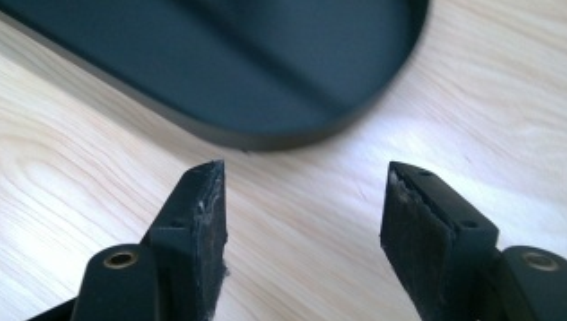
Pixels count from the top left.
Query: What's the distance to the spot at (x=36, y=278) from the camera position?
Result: Approximately 175 mm.
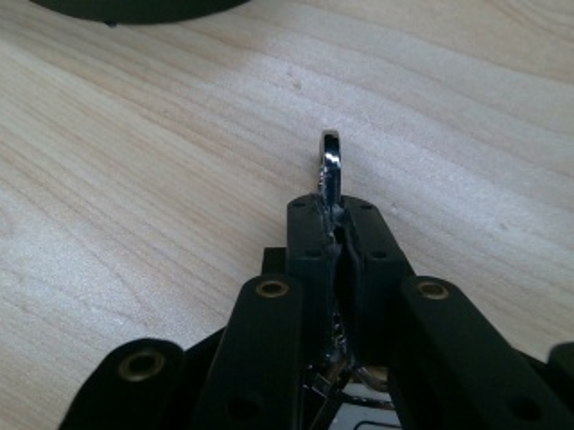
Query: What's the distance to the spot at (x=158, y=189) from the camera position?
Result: Approximately 114 mm.
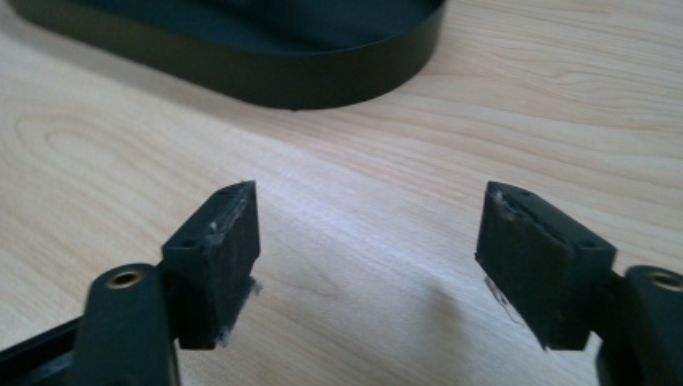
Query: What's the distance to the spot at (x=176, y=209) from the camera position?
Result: Approximately 135 mm.
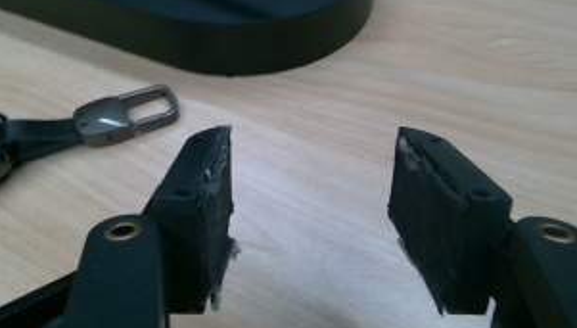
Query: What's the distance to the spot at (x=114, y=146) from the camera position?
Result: Approximately 171 mm.
